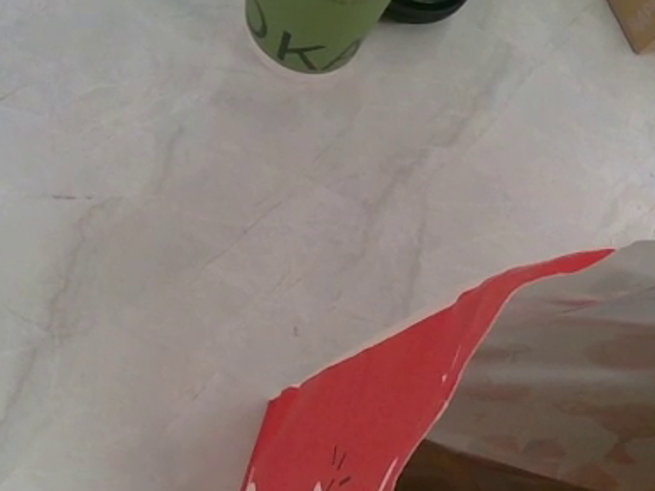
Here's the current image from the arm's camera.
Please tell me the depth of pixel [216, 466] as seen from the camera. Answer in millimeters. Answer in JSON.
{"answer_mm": 314}
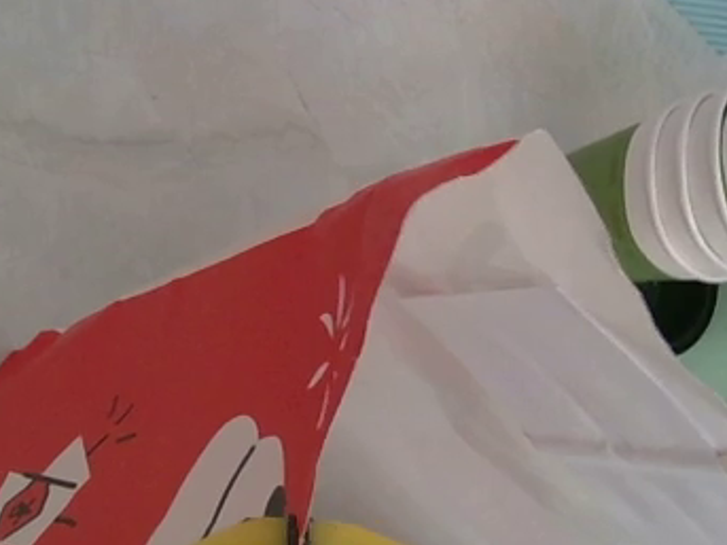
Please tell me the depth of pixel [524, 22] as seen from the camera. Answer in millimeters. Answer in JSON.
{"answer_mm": 511}
